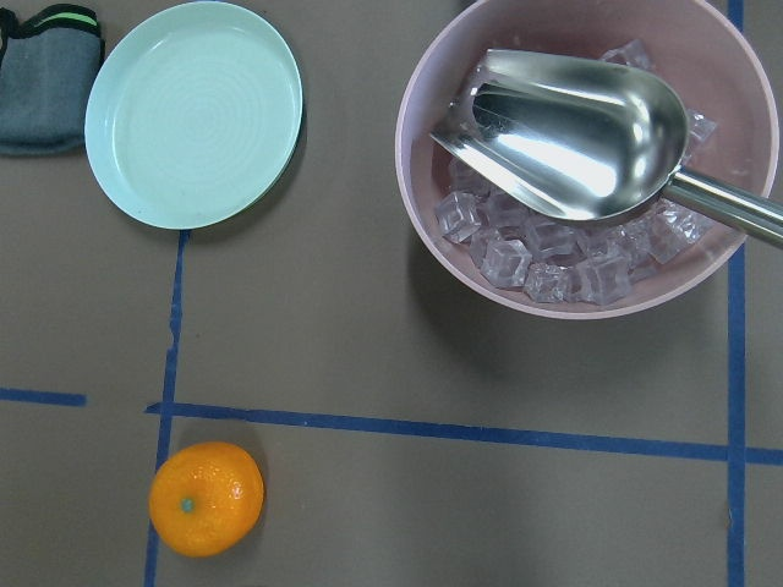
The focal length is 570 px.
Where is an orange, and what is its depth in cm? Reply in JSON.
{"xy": [208, 488], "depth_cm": 37.4}
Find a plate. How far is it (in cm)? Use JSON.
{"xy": [193, 119], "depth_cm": 46.3}
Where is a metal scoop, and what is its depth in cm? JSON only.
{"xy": [582, 137], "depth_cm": 32.8}
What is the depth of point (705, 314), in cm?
37.6
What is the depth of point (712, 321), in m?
0.37
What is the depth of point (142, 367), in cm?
44.9
